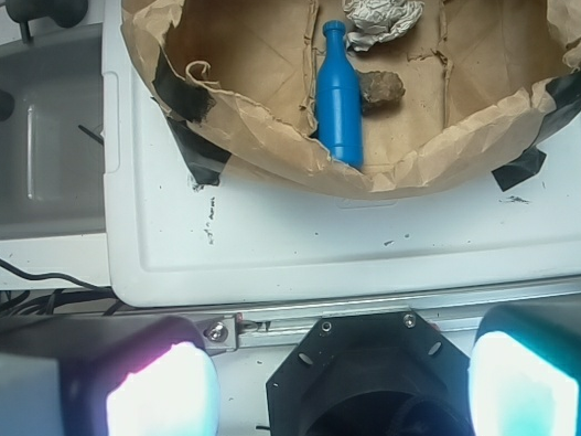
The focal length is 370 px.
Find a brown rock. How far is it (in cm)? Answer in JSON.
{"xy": [380, 89], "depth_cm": 25.7}
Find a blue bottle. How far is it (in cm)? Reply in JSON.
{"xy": [339, 99], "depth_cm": 25.6}
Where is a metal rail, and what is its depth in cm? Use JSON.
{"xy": [434, 299], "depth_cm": 27.5}
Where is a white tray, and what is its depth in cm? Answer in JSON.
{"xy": [355, 238], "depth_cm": 28.0}
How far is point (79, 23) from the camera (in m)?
0.31
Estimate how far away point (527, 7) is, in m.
0.26
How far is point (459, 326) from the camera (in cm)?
27.4
